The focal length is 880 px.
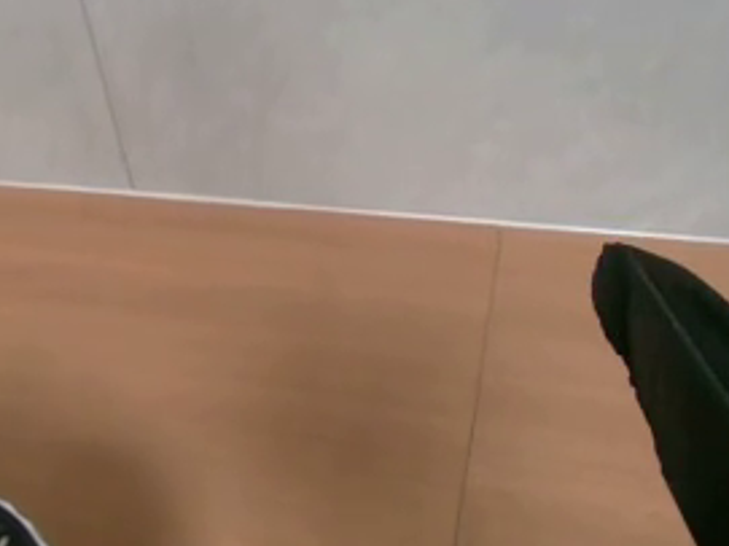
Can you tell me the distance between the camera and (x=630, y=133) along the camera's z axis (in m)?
0.627

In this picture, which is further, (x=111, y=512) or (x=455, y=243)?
(x=455, y=243)

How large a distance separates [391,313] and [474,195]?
0.373 feet

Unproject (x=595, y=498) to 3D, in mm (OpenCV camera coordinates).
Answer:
(129, 129, 530)

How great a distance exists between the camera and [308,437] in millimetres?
570

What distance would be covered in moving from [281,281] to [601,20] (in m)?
0.283

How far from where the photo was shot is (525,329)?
62.7cm

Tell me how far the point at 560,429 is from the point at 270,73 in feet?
1.033

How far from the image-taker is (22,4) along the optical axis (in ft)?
2.110

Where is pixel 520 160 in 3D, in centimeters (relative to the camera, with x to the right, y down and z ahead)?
(10.7, -8.1, 65.7)

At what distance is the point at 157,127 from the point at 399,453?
0.332 metres

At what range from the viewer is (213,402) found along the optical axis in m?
0.595

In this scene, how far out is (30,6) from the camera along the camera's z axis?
644 mm

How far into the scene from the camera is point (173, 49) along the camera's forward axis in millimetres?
645

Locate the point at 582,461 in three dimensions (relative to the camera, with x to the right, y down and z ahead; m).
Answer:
(0.126, 0.112, 0.551)

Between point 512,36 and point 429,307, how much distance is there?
19.2 cm

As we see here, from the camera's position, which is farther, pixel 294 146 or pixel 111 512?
pixel 294 146

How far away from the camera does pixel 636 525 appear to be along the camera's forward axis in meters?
0.518

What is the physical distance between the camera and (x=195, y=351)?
0.632 m

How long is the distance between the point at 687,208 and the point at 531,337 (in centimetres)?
14.8
